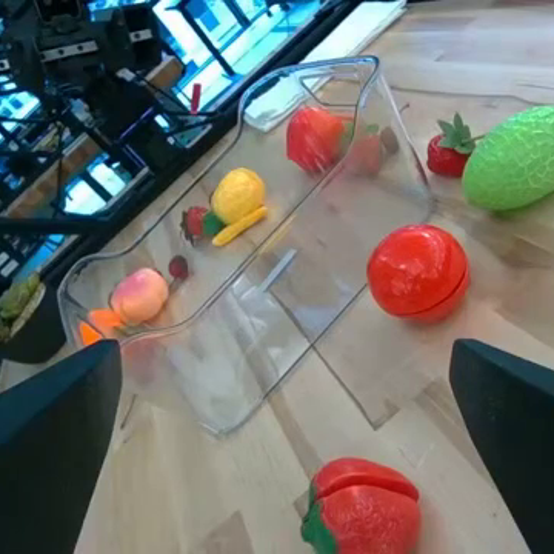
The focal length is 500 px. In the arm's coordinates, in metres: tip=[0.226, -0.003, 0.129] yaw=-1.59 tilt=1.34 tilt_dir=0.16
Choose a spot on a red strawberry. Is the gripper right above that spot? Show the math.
Red strawberry: pixel (451, 145)
Going straight down, the gripper lands: below the picture
Error right in the picture ≈ 0.062 m
Error up in the picture ≈ 0.241 m
Picture right, in the arm's axes = (cos(yaw), sin(yaw)) = (cos(-1.59), sin(-1.59)) = (-0.019, -1.000)
Picture up, in the arm's axes = (-sin(yaw), cos(yaw)) = (1.000, -0.019)
Move = error right × picture right + error up × picture up = 0.062 × (-0.019, -1.000) + 0.241 × (1.000, -0.019) = (0.240, -0.067) m
Target = tip + move = (0.226, -0.003) + (0.240, -0.067) = (0.466, -0.070) m
Length of the move = √(0.240² + (-0.067)²) = 0.249 m
Lined up (within 0.02 m)? 0.249 ≥ 0.02, so no
